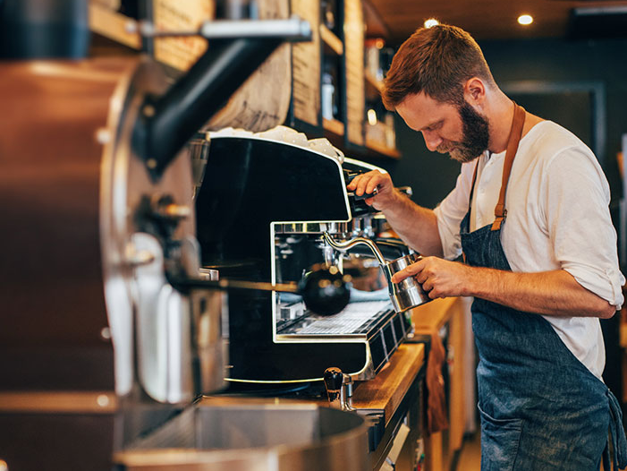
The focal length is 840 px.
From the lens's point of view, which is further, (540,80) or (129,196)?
(540,80)

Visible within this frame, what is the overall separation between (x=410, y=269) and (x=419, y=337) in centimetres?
118

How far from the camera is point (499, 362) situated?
6.58 ft

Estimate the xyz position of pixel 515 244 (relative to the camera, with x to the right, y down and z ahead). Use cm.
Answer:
(46, 2, 193)

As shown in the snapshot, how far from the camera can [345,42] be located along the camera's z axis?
3.79 m

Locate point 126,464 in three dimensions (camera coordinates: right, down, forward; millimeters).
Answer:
(-198, 242, 888)

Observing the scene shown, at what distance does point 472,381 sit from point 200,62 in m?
4.38

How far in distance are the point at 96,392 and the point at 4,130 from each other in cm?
29

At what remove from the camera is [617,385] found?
5570 millimetres

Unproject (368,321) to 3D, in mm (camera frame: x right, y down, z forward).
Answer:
(141, 221, 2162)

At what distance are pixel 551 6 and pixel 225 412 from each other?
4.11 m

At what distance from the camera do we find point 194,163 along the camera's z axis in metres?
1.34

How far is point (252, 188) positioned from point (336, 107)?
202 cm

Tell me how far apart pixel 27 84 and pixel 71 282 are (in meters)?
0.21

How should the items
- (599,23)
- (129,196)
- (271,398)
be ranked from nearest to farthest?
(129,196) < (271,398) < (599,23)

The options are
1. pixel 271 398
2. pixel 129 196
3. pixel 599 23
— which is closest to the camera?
pixel 129 196

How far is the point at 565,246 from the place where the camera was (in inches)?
70.4

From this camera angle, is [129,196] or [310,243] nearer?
[129,196]

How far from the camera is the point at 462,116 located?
208 centimetres

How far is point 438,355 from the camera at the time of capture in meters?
3.22

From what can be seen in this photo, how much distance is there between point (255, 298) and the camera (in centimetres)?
191

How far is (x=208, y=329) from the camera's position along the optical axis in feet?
3.31

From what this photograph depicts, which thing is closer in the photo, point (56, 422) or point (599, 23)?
point (56, 422)
